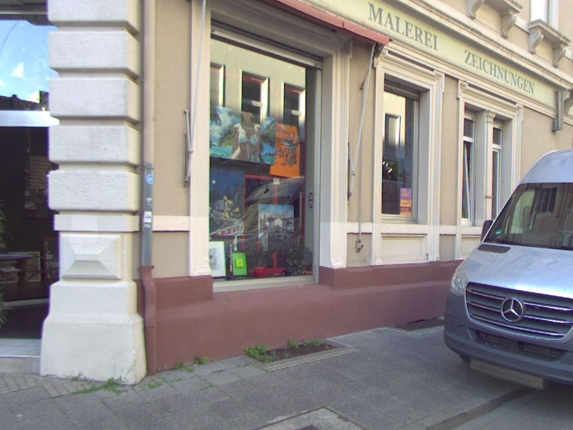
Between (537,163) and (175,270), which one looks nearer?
(175,270)

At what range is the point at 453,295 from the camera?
485 cm

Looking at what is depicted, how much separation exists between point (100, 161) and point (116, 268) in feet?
3.16

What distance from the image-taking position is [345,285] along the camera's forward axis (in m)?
6.56

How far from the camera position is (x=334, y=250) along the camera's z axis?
21.7ft

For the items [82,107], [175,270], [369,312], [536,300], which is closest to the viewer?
[536,300]

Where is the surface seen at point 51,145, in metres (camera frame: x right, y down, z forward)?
(-2.10, -0.60, 4.72)

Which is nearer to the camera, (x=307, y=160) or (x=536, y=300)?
(x=536, y=300)

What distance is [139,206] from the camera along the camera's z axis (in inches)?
194

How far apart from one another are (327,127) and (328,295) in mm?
2140

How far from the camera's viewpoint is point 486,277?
14.9ft

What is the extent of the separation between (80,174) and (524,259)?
4.22 m

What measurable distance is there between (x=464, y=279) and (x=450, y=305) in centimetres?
30

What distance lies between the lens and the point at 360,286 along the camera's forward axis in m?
6.78

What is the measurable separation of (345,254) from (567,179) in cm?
285

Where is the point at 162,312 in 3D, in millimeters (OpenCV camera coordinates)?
(-1202, 929, 4940)

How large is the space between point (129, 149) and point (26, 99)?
71.7 inches

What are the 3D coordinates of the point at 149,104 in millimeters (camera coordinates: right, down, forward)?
(-1281, -1002, 4876)

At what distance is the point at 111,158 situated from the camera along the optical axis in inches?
186

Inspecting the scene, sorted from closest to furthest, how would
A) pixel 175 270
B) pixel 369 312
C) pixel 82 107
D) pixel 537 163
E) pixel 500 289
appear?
1. pixel 500 289
2. pixel 82 107
3. pixel 175 270
4. pixel 537 163
5. pixel 369 312

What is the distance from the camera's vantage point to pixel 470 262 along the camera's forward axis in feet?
16.1

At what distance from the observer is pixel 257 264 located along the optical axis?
6432mm

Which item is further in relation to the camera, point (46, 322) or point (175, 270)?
point (175, 270)
